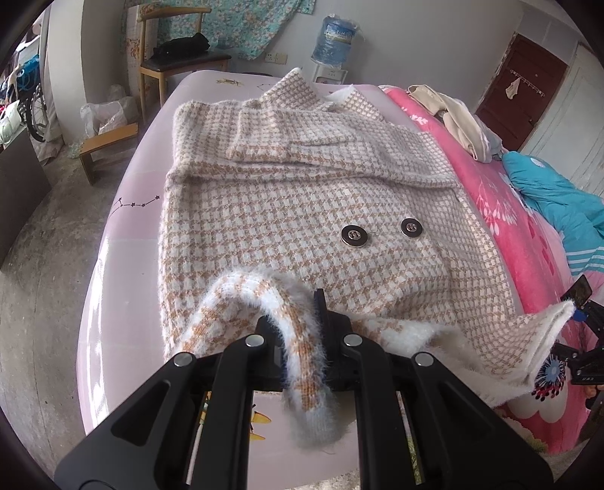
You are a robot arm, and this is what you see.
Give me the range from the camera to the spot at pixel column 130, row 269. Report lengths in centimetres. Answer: roughly 17.2 centimetres
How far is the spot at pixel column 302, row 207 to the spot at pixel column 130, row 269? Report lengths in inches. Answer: roughly 7.5 inches
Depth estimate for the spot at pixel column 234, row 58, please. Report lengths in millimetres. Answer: roughly 1258 millimetres
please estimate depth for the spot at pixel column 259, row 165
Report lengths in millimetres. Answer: roughly 258 millimetres
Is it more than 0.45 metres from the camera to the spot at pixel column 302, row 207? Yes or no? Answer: no
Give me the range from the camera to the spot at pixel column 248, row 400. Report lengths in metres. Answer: roughly 0.058 metres
